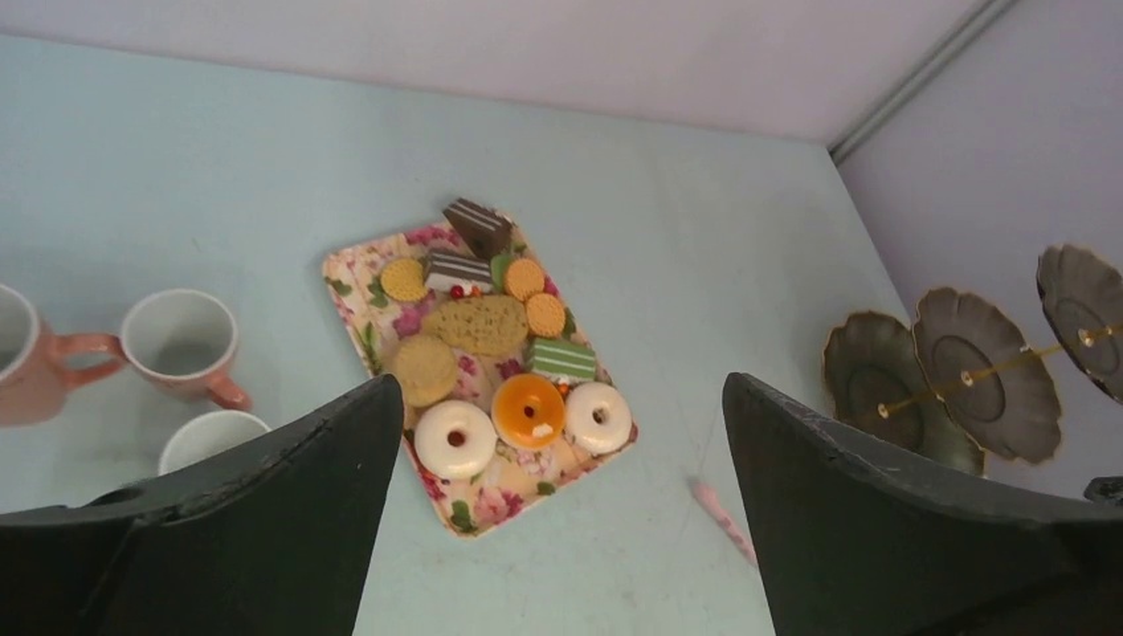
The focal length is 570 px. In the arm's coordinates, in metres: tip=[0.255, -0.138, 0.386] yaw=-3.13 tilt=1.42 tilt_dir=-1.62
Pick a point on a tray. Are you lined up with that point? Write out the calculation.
Tray: at (477, 502)
Spot straight below the gripper: (401, 563)
Offset right in the image ≈ 0.058 m
Offset up in the image ≈ 0.051 m
Image right, in the arm's axes = (cos(yaw), sin(yaw)) = (cos(-3.13), sin(-3.13)) = (-1.000, -0.012)
Image up, in the arm's axes = (-sin(yaw), cos(yaw)) = (0.012, -1.000)
Move = offset right × image right + offset up × image up = 0.058 × (-1.000, -0.012) + 0.051 × (0.012, -1.000) = (-0.057, -0.052) m
Goal = tip + move = (0.255, -0.138) + (-0.057, -0.052) = (0.198, -0.190) m
Distance to move = √((-0.057)² + (-0.052)²) = 0.077 m
Lined up (within 0.02 m)? 0.077 ≥ 0.02, so no
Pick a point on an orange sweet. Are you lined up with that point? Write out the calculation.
Orange sweet: at (527, 404)
Spot straight below the gripper: (401, 563)
Offset right in the image ≈ 0.092 m
Offset up in the image ≈ 0.135 m
Image right, in the arm's axes = (cos(yaw), sin(yaw)) = (cos(-3.13), sin(-3.13)) = (-1.000, -0.012)
Image up, in the arm's axes = (-sin(yaw), cos(yaw)) = (0.012, -1.000)
Move = offset right × image right + offset up × image up = 0.092 × (-1.000, -0.012) + 0.135 × (0.012, -1.000) = (-0.090, -0.136) m
Goal = tip + move = (0.255, -0.138) + (-0.090, -0.136) = (0.165, -0.274) m
Distance to move = √((-0.090)² + (-0.136)²) = 0.163 m
Lined up (within 0.02 m)? 0.163 ≥ 0.02, so no
